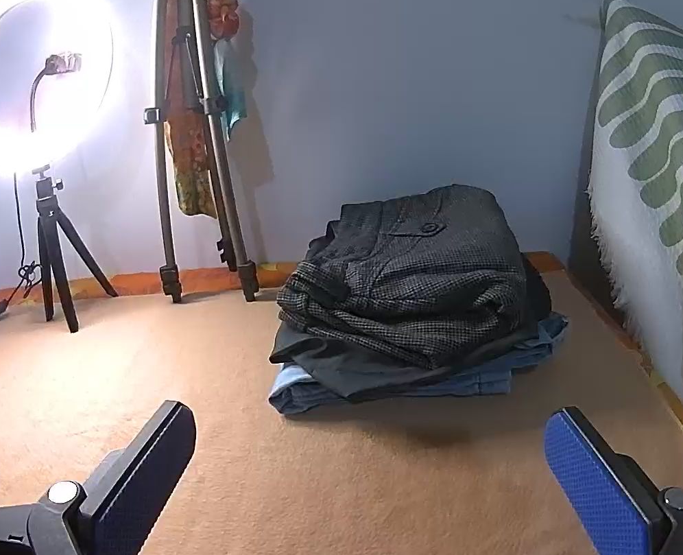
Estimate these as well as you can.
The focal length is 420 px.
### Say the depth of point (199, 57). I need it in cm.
Approximately 40.9 cm.

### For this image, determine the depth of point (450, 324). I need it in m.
Looks like 0.335 m.

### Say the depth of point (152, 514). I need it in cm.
Looks like 7.6 cm.

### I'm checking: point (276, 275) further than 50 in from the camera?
no

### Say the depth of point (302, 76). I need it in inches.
Somewhere near 19.8 in.

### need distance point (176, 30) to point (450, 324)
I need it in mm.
About 438 mm, straight-line.

